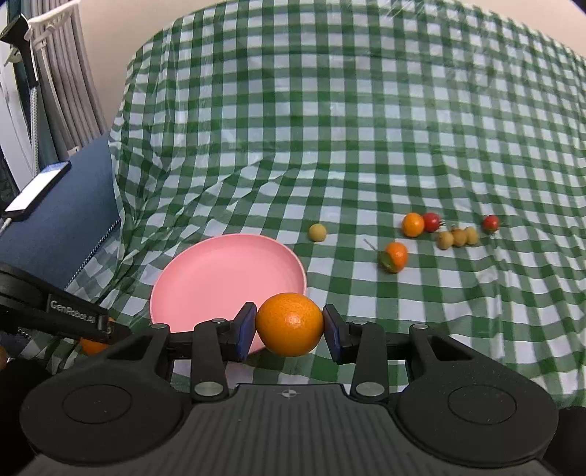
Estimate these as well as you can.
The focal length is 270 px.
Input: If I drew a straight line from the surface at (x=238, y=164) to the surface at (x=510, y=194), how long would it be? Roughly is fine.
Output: Roughly 59 cm
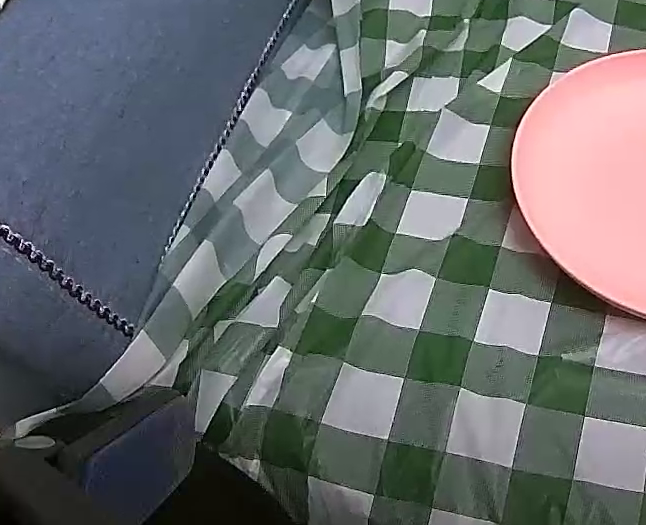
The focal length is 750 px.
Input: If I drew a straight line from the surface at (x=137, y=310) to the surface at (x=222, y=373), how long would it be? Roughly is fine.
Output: Roughly 5 cm
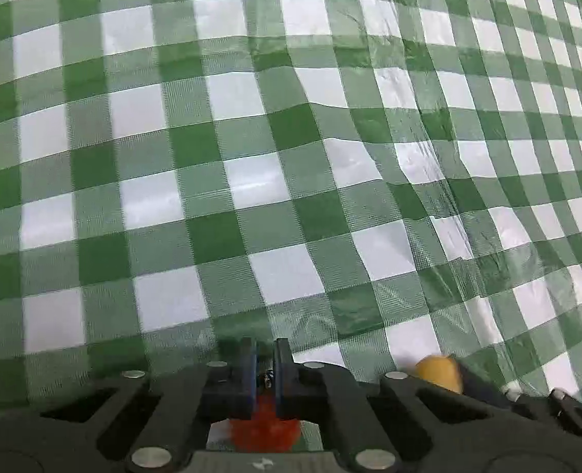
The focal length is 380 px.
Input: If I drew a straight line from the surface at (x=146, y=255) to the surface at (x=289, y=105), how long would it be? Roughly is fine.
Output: Roughly 12 cm
